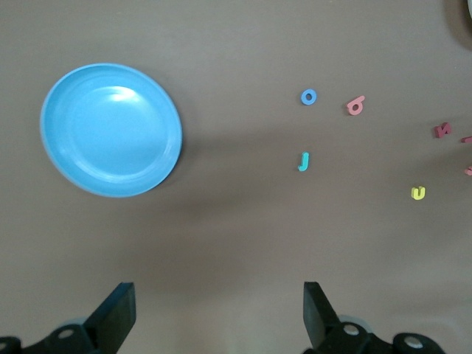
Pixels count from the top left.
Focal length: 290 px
- the blue plate at (110, 130) L/R of the jaws: left
- approach-axis distance from the jaw tips to the blue plate at (110, 130): 28.3 cm
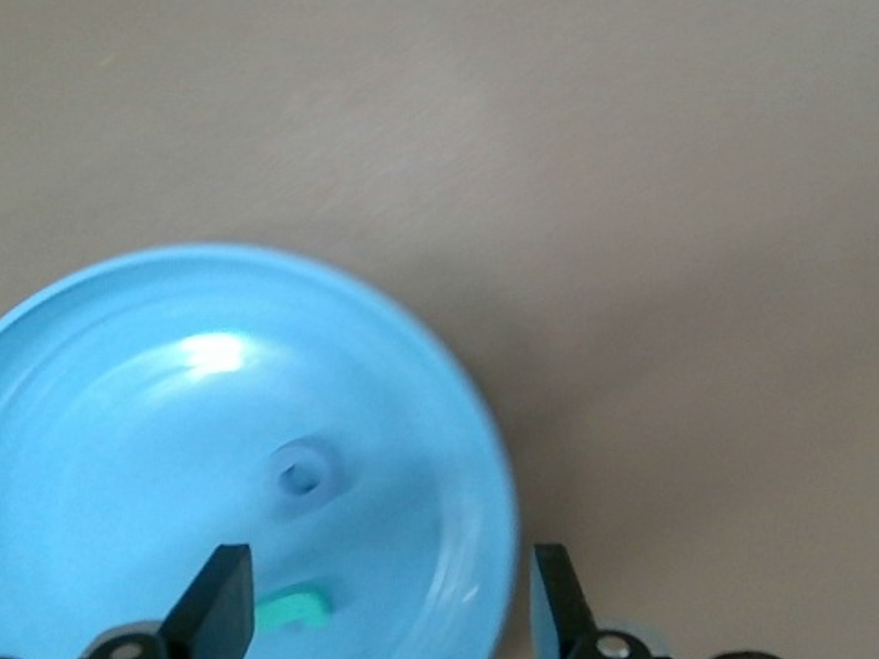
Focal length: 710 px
- the blue plate at (68, 466) L/R of the jaws: left
- approach-axis distance from the jaw tips to the blue plate at (68, 466): 7.6 cm
